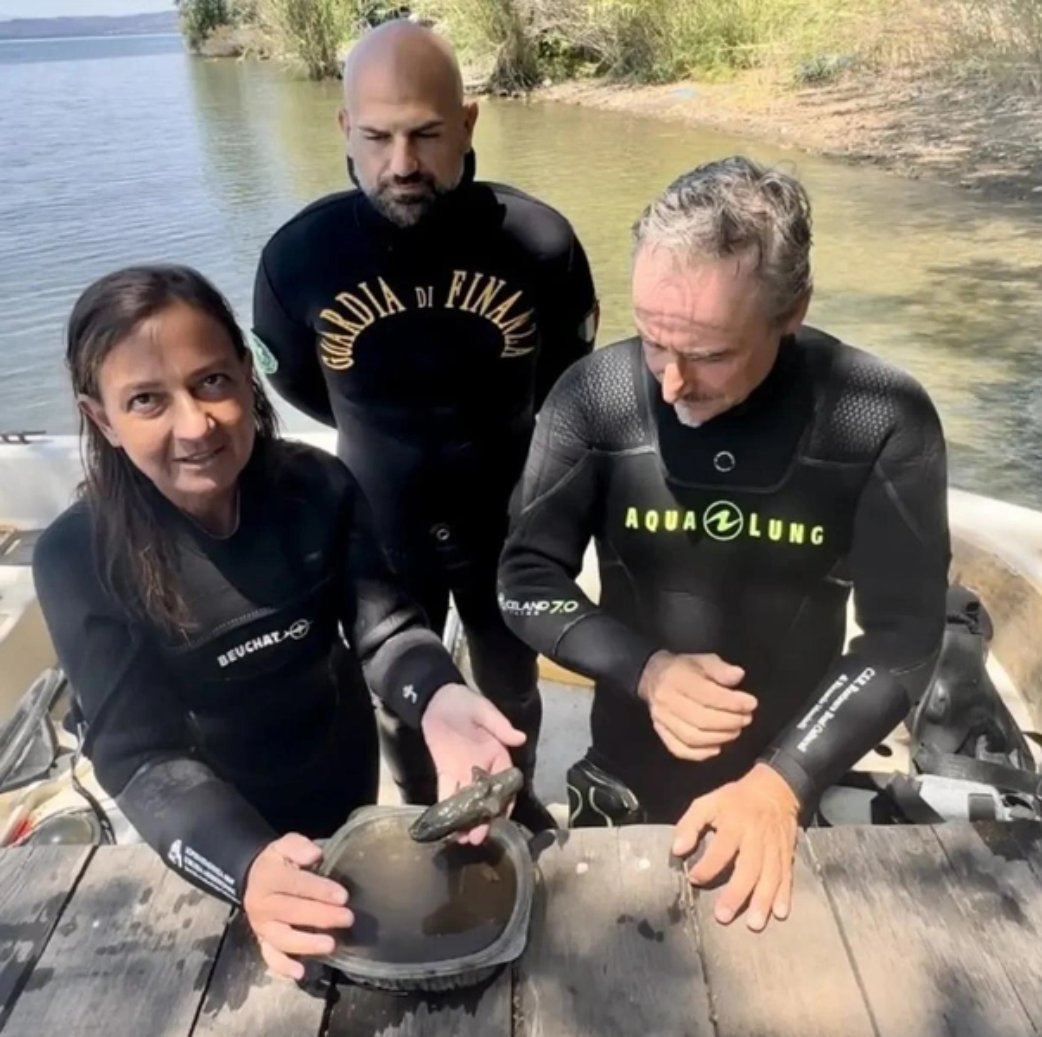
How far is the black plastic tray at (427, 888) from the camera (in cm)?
101.7
